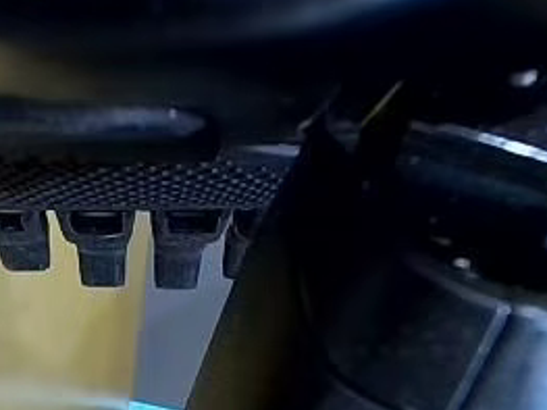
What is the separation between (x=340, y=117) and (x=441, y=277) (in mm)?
17

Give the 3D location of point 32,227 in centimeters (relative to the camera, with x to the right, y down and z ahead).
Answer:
(-5.5, 0.5, 13.8)

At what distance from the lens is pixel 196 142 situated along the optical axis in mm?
65

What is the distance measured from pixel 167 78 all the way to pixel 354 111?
0.018 meters

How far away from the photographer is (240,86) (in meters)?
0.057

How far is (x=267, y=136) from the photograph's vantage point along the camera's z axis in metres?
0.066

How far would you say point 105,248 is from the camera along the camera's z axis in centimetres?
13.7

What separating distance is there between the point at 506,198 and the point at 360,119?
0.047 feet

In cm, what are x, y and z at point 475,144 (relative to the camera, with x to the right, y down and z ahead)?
(1.7, -0.5, 6.0)

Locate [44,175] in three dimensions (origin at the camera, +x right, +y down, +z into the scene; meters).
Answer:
(-0.035, -0.005, 0.096)

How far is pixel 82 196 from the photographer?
10.4cm

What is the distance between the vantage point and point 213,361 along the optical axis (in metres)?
0.071

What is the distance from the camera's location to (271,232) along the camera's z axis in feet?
0.219

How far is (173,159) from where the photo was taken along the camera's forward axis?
69 millimetres

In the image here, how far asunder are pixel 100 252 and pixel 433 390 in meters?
0.099

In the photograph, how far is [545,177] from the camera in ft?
0.199
